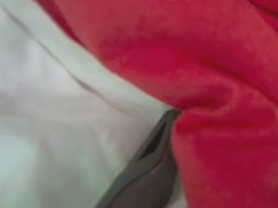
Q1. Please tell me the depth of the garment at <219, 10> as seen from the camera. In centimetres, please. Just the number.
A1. 7.6

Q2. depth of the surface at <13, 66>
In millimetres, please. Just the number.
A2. 116

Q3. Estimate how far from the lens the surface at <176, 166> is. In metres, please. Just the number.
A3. 0.088

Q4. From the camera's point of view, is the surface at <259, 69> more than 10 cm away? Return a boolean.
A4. false

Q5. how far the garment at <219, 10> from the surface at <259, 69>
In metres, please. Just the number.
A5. 0.019

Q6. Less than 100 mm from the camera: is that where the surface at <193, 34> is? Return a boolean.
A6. true

